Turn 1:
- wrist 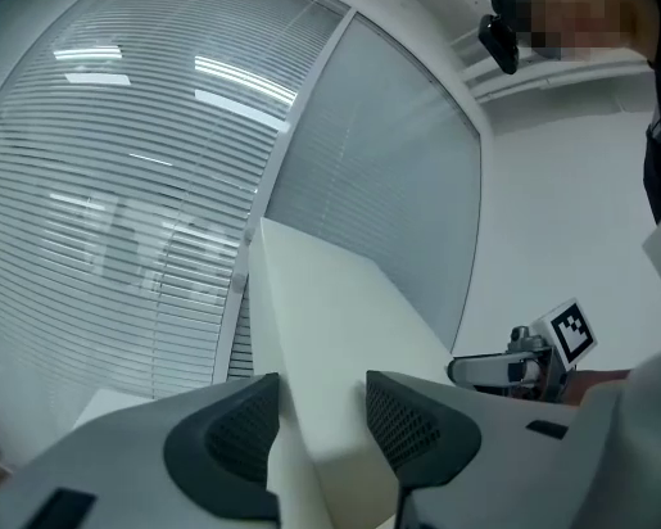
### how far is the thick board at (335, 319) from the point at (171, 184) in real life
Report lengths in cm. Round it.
48 cm

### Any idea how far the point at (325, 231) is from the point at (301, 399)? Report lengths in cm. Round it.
49 cm

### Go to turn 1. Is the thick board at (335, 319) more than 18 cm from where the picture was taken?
no

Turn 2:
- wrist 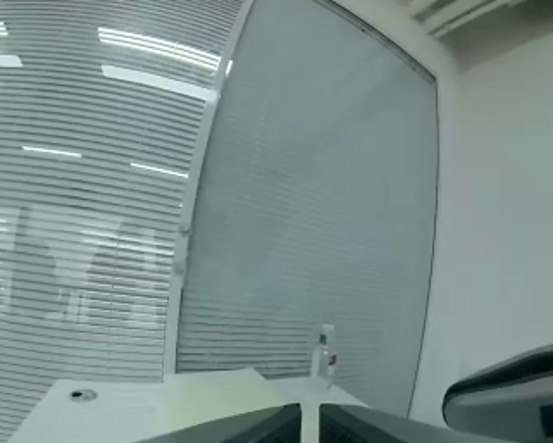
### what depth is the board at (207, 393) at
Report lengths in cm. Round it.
48 cm

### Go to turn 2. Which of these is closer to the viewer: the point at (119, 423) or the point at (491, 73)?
the point at (119, 423)

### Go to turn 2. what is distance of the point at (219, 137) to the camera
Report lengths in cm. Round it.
85 cm

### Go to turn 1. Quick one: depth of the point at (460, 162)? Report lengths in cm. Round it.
96 cm

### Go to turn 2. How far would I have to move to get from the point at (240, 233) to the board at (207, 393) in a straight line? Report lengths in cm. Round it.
48 cm

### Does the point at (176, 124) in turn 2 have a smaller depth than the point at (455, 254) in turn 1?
yes

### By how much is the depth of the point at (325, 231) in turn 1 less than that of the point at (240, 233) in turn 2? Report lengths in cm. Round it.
28 cm

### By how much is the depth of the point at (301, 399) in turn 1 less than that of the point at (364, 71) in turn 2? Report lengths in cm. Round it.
112 cm

